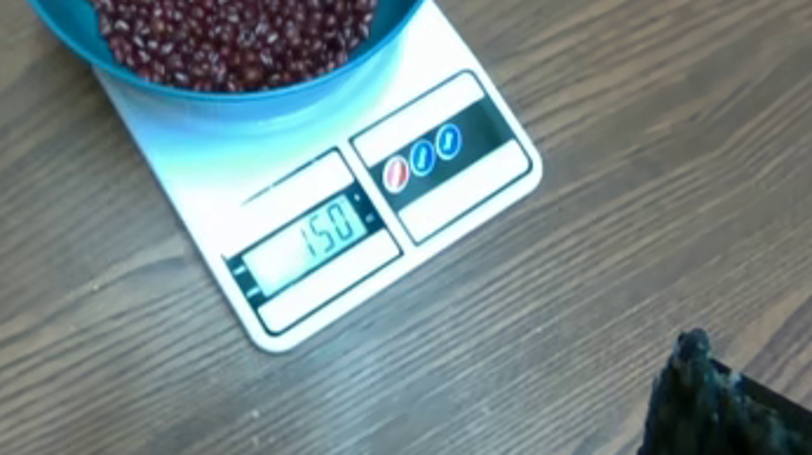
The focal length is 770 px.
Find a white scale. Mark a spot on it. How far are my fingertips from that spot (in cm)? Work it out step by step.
Where the fingertips would meet: pixel (292, 386), depth ≈ 9.5 cm
White scale: pixel (325, 193), depth ≈ 33.3 cm
Forward = object depth − fingertip depth = 33.3 − 9.5 = 23.8 cm
Right of the fingertips ≈ 1.2 cm
Down from the fingertips ≈ 0.0 cm
Straight-line distance = √(forward² + right² + down²) = √(23.8² + 1.2² + 0.0²) = 23.8 cm
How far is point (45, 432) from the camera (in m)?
0.314
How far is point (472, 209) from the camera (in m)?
0.338
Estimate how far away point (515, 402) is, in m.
0.326
